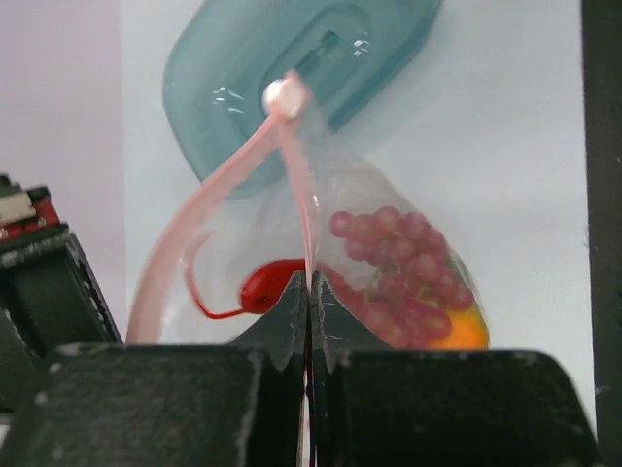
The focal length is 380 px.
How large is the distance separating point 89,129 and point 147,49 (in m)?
0.17

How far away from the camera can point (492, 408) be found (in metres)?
0.03

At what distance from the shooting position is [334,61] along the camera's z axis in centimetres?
46.9

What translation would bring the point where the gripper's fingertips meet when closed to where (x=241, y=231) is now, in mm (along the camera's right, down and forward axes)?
(-105, -26, 408)

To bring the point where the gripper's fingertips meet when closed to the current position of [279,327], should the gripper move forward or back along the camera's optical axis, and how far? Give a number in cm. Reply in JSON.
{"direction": "back", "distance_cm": 5.7}

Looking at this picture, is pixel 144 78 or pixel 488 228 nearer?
pixel 488 228

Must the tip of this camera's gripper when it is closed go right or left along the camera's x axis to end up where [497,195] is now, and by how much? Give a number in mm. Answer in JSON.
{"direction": "right", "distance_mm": 187}

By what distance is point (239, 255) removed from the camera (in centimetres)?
55.9

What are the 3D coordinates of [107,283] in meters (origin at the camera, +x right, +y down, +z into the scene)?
(-0.367, 0.083, 0.669)

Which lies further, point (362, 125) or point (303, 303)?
point (362, 125)

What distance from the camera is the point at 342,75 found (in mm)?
466

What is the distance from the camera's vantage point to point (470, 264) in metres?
0.40

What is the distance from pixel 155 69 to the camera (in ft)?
2.15

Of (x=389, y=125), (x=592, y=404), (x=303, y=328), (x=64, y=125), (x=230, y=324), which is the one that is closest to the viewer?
(x=303, y=328)

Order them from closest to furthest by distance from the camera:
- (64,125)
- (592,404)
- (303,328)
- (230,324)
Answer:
(303,328) < (592,404) < (230,324) < (64,125)

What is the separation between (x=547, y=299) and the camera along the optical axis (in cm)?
36.1

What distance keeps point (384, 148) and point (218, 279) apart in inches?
12.46

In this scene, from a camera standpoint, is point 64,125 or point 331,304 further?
point 64,125

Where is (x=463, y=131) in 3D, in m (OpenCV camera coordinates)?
(0.157, -0.111, 0.400)

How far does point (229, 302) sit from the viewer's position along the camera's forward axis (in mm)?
571

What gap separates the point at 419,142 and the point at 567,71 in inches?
5.82

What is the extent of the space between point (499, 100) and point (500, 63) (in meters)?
0.04

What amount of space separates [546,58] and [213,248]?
48.0 cm

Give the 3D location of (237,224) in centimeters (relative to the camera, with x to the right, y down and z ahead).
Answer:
(-11.3, -1.8, 56.0)

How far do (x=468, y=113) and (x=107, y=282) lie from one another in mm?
631

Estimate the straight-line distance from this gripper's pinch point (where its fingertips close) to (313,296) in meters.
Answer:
0.03

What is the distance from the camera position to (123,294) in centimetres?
69.2
